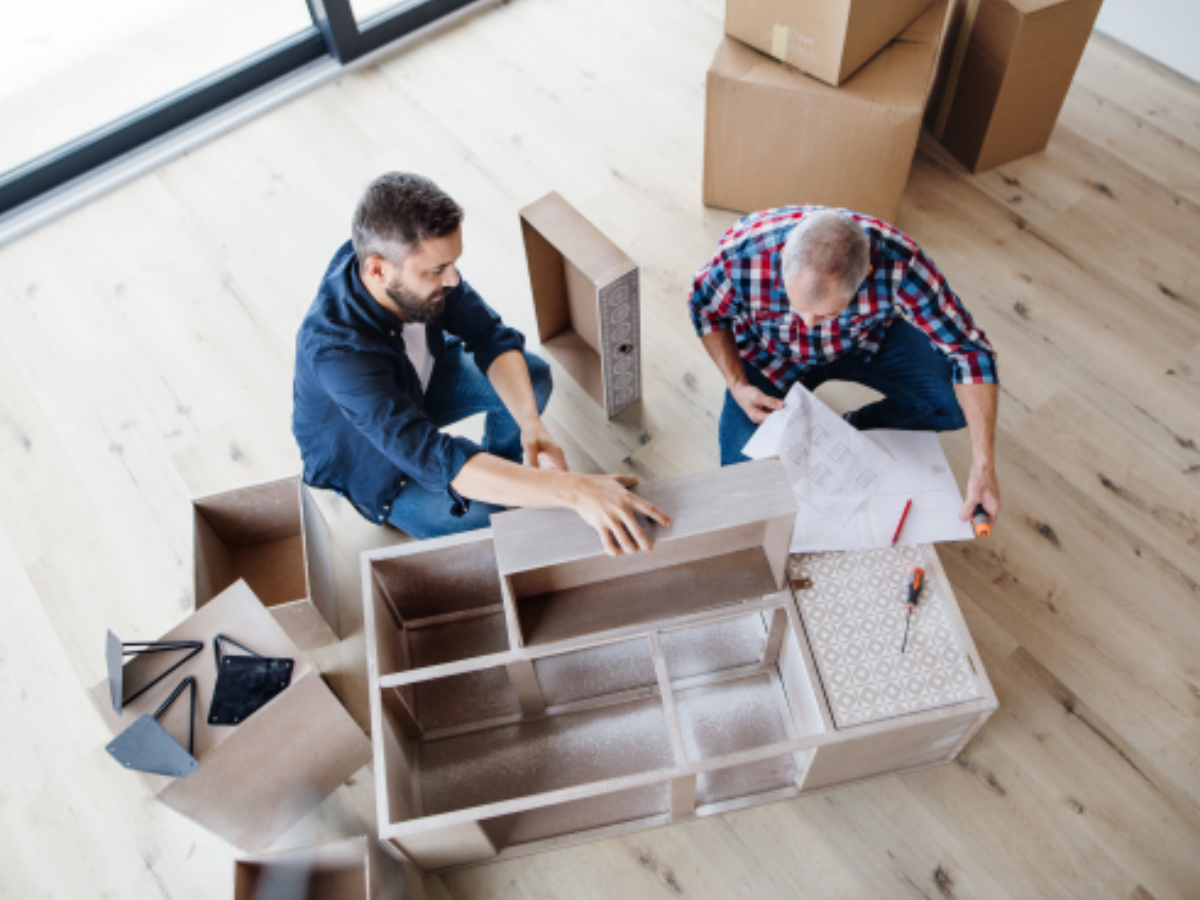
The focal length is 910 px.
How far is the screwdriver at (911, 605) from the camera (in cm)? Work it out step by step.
Opposite edges: (912, 567), (905, 650)
Physical size across the view ≈ 14.7 cm
Size in pixels = sqrt((912 - 905)^2 + (650 - 567)^2) = 83 px
Depth = focal length * physical size / size in pixels = 910 * 14.7 / 83 = 161.2 cm
